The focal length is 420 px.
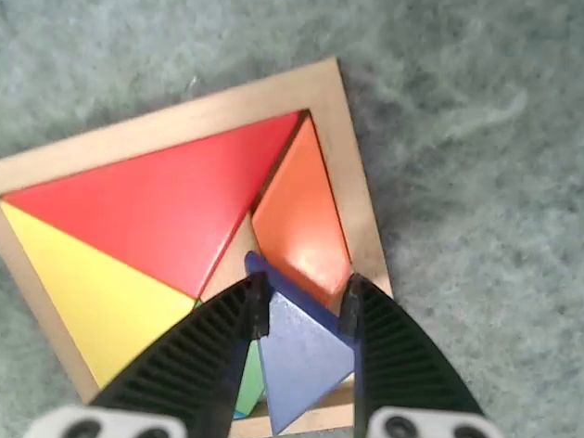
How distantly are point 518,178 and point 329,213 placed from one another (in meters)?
0.055

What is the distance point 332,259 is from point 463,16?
0.073 m

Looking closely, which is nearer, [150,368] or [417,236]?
[150,368]

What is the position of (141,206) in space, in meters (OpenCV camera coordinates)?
(-0.046, -0.004, 0.127)

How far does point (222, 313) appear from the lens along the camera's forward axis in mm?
107

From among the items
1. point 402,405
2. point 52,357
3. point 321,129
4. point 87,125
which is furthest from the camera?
point 52,357

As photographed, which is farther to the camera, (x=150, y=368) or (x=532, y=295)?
(x=532, y=295)

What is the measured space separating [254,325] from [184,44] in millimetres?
80

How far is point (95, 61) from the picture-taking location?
0.402 feet

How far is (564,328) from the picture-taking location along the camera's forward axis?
0.138 m

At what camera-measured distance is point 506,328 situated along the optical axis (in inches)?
5.51

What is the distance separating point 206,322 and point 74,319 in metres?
0.074

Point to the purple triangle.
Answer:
[299,354]

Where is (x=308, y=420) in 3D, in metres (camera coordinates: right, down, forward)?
(0.006, 0.073, 0.155)

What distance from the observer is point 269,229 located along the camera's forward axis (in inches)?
4.90

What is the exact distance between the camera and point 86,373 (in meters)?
0.158

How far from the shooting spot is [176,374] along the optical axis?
0.286 feet

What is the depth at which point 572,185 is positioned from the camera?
0.120m
